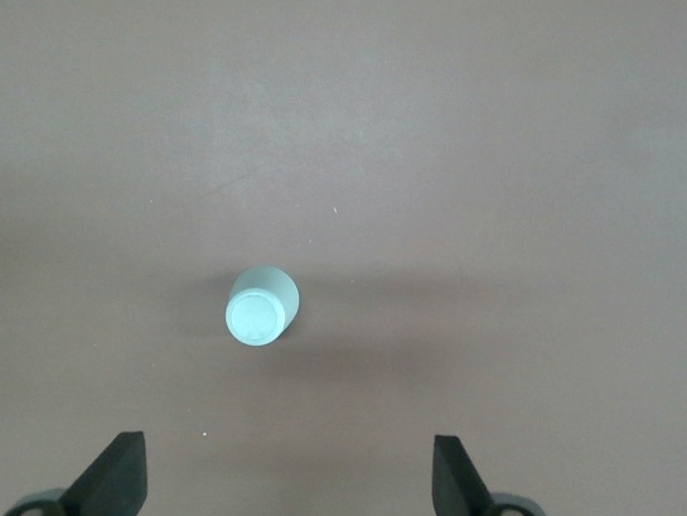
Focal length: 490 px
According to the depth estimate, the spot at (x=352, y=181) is 53 cm from the camera.
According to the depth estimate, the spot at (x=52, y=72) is 50 cm from the camera.
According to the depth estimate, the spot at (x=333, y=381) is 56 cm from the camera.
